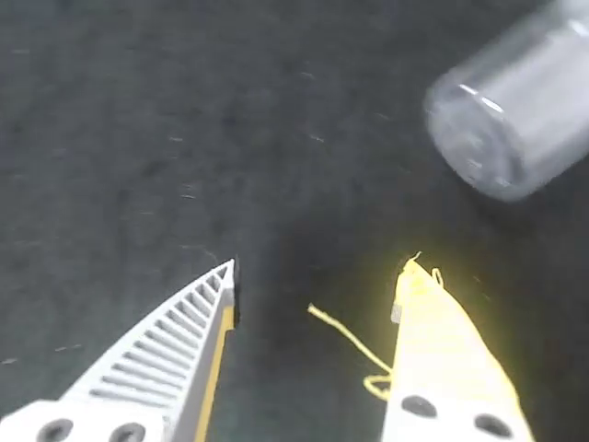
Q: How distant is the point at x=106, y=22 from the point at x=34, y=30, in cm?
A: Roughly 3 centimetres in a straight line.
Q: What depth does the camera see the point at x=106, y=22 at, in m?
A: Close to 0.16 metres.
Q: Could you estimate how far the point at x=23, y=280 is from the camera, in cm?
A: It's about 15 centimetres away.
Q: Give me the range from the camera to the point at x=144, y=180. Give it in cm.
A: 15 centimetres, roughly.
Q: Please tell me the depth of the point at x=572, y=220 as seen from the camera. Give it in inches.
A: 6 inches or so.
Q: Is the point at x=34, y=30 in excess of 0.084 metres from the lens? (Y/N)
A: Y.
